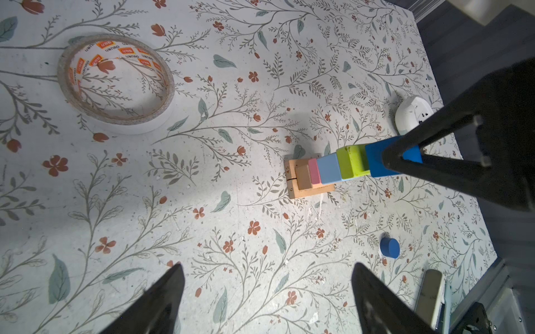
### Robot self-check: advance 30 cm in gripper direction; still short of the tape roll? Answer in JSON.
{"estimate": false}

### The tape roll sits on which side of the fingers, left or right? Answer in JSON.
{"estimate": "left"}

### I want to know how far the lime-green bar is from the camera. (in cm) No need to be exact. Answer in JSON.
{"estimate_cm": 18}

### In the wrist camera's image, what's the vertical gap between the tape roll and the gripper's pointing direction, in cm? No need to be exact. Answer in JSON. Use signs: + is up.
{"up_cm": 7}

